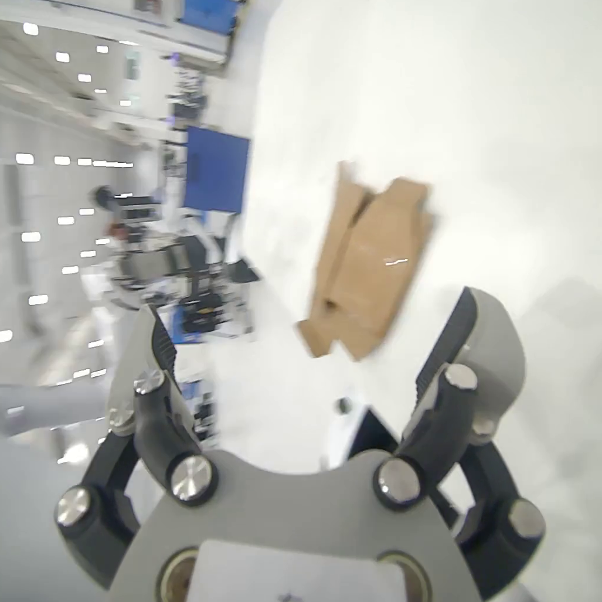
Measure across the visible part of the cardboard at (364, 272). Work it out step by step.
True size: about 15.6 cm
Edges: (345, 346), (387, 189)
Size in the image = sqrt((387 - 345)^2 + (346 - 189)^2) = 163 px
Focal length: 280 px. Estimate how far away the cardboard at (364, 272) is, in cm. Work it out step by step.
Distance from the camera = focal length * true size / size in the image = 280 * 15.6 / 163 = 26.8 cm
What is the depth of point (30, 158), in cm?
488.5
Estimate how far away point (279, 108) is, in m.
0.561
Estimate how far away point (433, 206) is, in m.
0.217
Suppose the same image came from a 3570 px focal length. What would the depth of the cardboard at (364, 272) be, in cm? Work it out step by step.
Distance from the camera = focal length * true size / size in the image = 3570 * 15.6 / 163 = 341.7 cm
